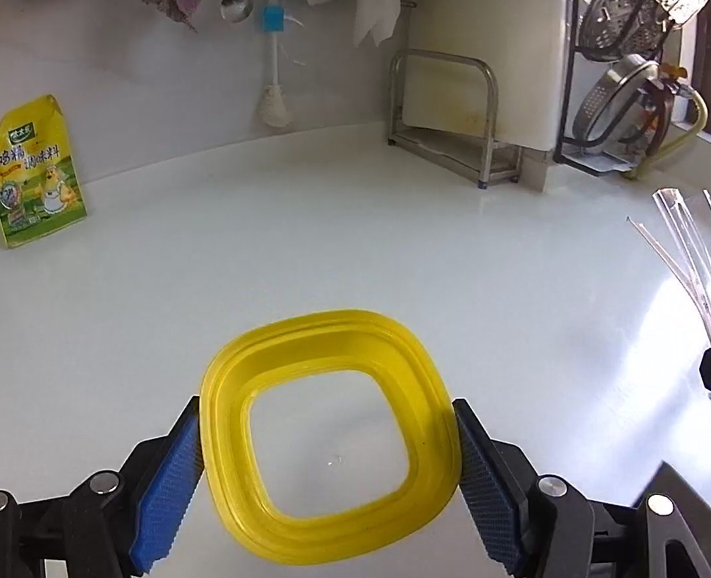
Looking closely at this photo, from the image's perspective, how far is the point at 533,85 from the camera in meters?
0.397

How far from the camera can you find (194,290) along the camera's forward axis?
31.7cm

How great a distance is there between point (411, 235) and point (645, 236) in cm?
33.0

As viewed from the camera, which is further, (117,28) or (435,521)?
(117,28)

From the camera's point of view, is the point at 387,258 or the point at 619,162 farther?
the point at 619,162

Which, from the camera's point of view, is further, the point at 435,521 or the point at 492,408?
the point at 492,408

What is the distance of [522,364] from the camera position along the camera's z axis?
26.1 centimetres

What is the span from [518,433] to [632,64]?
18.94 inches

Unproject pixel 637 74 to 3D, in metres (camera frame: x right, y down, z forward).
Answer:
(0.364, -0.274, 0.367)

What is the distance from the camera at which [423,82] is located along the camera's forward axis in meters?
0.543

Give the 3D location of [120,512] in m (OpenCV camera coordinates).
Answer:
(-0.048, 0.046, 0.064)

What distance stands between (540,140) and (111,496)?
49.4 centimetres

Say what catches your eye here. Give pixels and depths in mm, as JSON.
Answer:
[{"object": "white bench", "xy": [395, 229], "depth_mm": 409}, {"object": "yellow seasoning pouch", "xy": [34, 174], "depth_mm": 377}]

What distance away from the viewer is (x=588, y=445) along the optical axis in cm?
20.4

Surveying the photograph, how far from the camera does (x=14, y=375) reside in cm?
22.5

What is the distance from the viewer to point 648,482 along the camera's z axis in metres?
0.177

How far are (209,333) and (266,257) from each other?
10.7 centimetres

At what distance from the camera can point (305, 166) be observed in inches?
21.93
